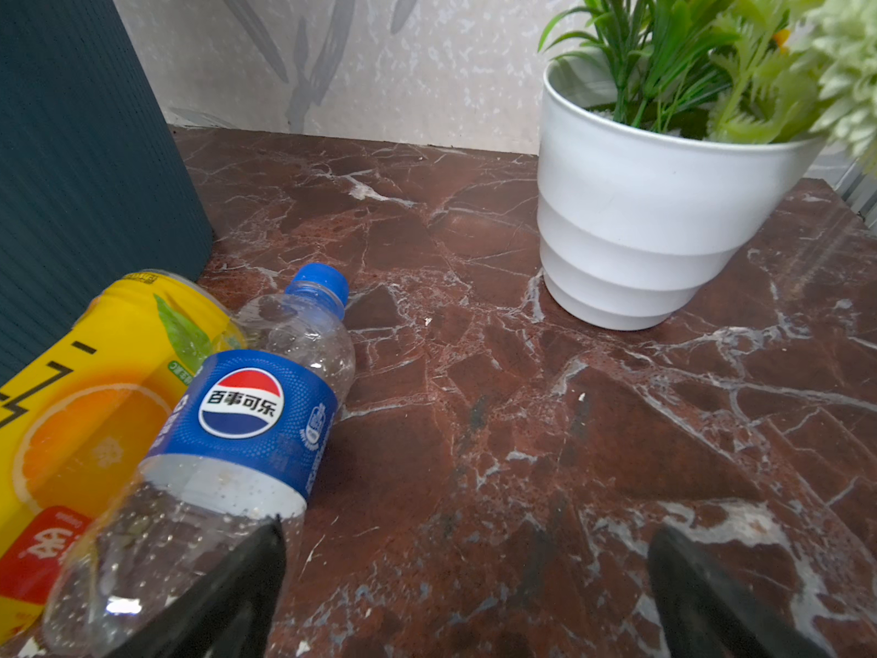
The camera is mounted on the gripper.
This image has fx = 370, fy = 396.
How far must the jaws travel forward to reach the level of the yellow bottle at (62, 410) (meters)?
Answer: 0.048 m
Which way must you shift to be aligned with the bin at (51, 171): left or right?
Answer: left
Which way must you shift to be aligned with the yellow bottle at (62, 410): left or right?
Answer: left
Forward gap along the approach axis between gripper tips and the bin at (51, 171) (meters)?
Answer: 0.120 m
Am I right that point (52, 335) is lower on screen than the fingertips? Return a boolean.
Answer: false
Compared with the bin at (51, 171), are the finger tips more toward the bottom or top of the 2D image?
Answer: bottom
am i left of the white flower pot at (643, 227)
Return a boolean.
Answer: true
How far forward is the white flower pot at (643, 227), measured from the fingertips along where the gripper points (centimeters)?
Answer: 10.5 cm
